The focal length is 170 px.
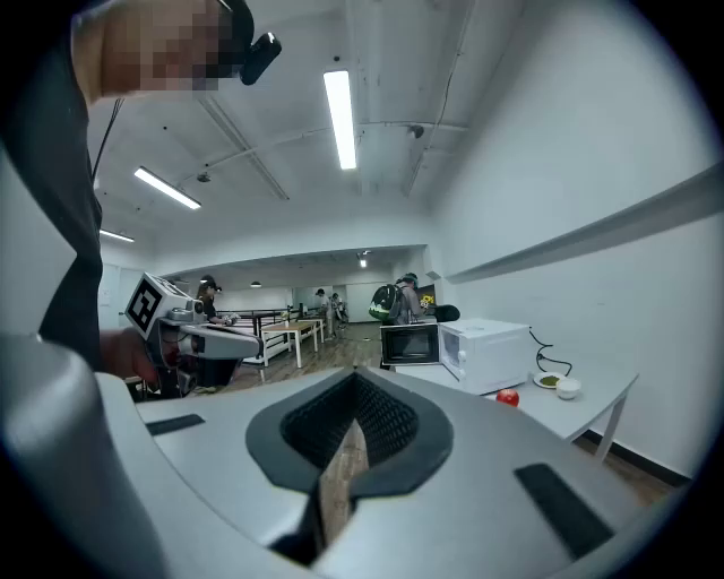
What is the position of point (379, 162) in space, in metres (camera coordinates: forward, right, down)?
(2.419, 0.327, -1.988)

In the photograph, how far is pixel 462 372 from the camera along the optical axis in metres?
0.566

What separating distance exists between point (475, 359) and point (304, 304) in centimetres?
503.2

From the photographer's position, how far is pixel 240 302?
192.94 inches

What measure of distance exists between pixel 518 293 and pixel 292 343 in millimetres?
4785

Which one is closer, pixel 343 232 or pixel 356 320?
pixel 343 232

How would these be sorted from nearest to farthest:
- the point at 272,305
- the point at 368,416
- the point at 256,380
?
the point at 368,416 < the point at 256,380 < the point at 272,305

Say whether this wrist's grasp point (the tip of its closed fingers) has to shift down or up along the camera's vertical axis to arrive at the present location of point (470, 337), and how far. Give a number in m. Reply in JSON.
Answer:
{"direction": "down", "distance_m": 0.141}

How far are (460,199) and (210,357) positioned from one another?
2.726m

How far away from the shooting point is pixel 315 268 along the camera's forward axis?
16.494 feet

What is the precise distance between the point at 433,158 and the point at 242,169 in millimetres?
3073

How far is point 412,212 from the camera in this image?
3.175m

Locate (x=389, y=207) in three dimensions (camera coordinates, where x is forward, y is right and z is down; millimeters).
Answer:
(3203, 603, -1536)

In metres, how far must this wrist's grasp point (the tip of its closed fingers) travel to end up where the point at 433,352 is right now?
1.025

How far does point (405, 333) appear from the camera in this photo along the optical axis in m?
1.009

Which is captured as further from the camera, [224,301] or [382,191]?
[224,301]

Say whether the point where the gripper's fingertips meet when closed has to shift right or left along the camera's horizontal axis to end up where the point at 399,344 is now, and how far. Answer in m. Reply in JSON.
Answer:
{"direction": "right", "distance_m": 0.259}

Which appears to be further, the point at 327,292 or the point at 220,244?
the point at 327,292

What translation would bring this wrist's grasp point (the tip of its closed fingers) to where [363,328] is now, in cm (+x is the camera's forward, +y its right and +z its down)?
(515.4, 14.2, 132.7)

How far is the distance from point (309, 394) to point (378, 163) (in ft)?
10.355

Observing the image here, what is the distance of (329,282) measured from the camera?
500.5 centimetres

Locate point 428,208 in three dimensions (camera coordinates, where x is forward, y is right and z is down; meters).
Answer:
(3.166, 1.396, -1.544)

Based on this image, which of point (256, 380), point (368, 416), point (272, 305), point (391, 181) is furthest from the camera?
point (272, 305)

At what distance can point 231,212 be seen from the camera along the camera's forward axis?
3.302 meters

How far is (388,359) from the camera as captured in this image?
1.020 m

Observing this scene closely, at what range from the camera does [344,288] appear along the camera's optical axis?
5271 mm

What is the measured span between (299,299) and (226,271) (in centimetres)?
255.7
